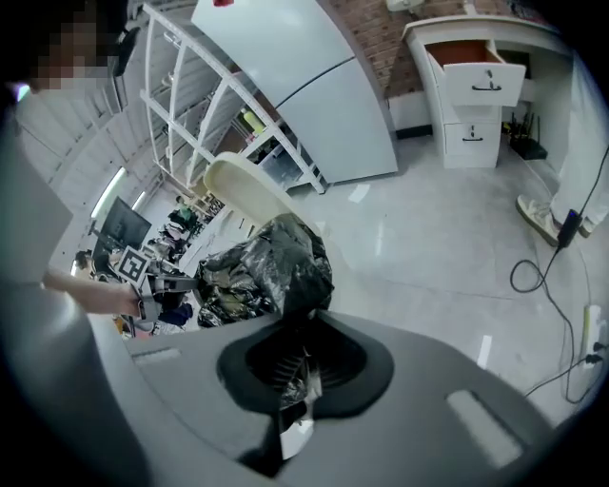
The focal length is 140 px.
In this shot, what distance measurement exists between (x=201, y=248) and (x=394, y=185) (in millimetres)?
1635

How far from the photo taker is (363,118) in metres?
0.566

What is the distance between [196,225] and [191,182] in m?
2.133

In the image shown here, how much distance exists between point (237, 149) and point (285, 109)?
1.588 metres

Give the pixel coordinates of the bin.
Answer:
[248,185]

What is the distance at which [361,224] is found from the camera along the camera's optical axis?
768mm

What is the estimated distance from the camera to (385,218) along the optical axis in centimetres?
69.6

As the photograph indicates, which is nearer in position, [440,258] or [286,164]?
[440,258]

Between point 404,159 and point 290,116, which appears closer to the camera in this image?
point 290,116

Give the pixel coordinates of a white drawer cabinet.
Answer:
(476, 86)

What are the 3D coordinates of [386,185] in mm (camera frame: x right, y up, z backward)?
(487, 330, -799)

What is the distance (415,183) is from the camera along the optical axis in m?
0.685

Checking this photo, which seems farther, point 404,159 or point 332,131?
point 404,159

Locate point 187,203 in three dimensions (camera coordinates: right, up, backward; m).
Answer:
(-3.511, 1.025, -3.424)

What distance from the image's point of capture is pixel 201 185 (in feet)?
7.044

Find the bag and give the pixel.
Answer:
(266, 266)

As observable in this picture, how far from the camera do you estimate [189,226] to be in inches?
148.06

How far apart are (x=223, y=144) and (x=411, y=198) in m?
2.503

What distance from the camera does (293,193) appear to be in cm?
146.1

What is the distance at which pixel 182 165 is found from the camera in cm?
226.3
